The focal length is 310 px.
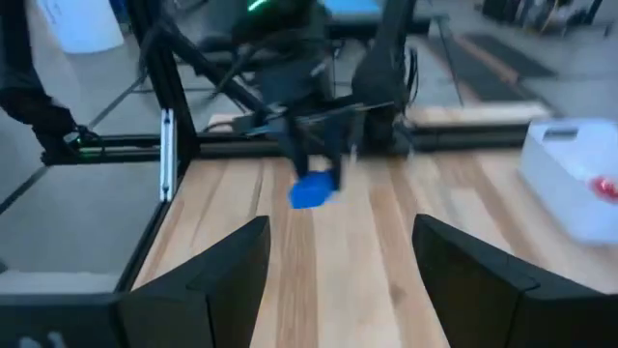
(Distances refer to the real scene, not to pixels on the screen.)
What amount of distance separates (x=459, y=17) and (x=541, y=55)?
164.1cm

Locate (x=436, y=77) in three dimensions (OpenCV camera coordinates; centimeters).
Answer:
(119.9, -95.3, 300.6)

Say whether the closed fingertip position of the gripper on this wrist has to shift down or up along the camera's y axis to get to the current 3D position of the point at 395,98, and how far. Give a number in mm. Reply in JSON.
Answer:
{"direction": "up", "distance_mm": 143}

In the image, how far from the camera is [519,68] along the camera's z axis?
3.159m

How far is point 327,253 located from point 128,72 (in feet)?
11.840

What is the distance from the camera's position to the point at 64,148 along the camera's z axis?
574 mm

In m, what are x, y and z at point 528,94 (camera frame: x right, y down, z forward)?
(1.897, -0.721, 2.714)

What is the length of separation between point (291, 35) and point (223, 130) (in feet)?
1.248

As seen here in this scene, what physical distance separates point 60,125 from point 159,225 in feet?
0.964

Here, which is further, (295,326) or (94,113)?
(94,113)

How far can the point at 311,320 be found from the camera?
1.151 ft

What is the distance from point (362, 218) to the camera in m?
0.468

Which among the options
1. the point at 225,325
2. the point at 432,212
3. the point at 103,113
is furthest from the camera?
the point at 103,113

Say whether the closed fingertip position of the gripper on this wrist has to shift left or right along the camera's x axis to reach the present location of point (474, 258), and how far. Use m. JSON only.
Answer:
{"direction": "right", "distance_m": 0.027}

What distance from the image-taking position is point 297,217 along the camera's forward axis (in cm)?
47.5

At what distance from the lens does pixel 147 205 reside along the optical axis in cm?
50.8

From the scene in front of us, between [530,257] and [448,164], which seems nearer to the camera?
[530,257]

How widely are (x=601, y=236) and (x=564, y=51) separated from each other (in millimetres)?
4198

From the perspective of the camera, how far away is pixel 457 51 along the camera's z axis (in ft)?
11.670

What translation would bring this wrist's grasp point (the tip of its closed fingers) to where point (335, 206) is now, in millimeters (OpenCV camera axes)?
(24, 29, 380)

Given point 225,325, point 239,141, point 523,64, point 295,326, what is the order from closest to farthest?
point 225,325 < point 295,326 < point 239,141 < point 523,64

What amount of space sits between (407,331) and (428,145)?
0.360 m

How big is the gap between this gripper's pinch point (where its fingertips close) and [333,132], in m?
0.221

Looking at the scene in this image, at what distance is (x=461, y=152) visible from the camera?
0.592m

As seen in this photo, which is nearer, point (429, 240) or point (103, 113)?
point (429, 240)

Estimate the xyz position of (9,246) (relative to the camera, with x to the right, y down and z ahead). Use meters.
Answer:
(-1.405, 0.327, 1.422)

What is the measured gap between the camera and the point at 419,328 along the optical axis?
340 millimetres
